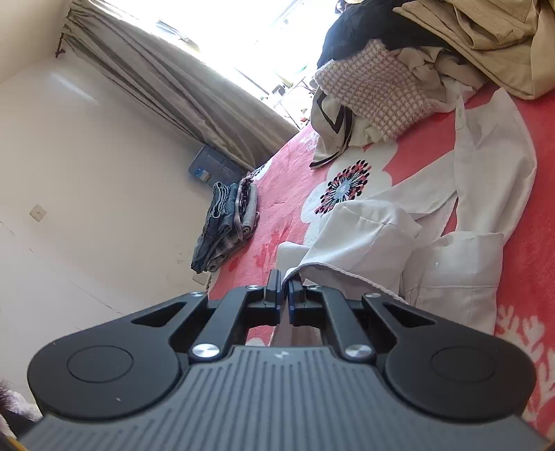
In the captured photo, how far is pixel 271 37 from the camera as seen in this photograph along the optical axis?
2.785 metres

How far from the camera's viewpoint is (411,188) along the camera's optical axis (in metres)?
0.320

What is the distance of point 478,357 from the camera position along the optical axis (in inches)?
1.77

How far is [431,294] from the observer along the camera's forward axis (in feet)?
0.682

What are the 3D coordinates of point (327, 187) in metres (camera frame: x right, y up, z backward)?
(0.101, 0.065, -0.544)

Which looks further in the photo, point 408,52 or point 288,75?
point 288,75

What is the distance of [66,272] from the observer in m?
1.027

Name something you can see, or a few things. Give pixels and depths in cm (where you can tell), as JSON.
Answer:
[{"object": "coral-pink blanket", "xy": [287, 194], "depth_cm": 70.5}, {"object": "bright window", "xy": [242, 31]}, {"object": "cream wall", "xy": [86, 173], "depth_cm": 135.8}, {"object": "beige curtain", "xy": [173, 80], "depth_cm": 167.1}]

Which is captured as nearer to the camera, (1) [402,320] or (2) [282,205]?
(1) [402,320]

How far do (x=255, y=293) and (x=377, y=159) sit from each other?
41.4 centimetres

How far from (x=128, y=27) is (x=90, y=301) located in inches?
78.58

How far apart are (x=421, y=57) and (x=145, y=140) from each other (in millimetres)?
2020

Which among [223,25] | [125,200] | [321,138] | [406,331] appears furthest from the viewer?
[223,25]

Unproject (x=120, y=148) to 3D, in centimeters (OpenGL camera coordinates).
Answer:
(-118.3, 52.2, -162.6)

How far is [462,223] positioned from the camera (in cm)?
22.5

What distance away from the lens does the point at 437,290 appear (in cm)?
20.4

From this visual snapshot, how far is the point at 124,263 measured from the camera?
1313mm

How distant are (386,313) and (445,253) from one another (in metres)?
0.185
